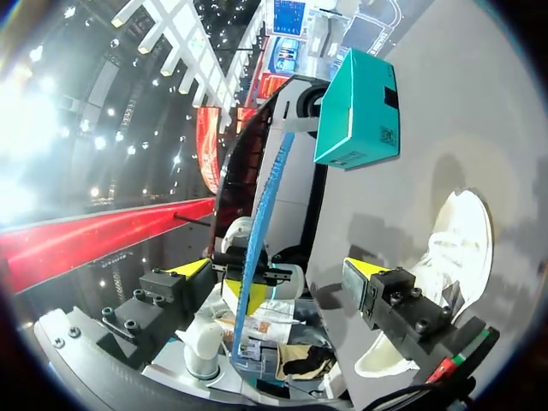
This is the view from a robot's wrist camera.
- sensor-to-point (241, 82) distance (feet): 18.4
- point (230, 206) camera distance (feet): 8.9
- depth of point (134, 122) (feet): 11.8
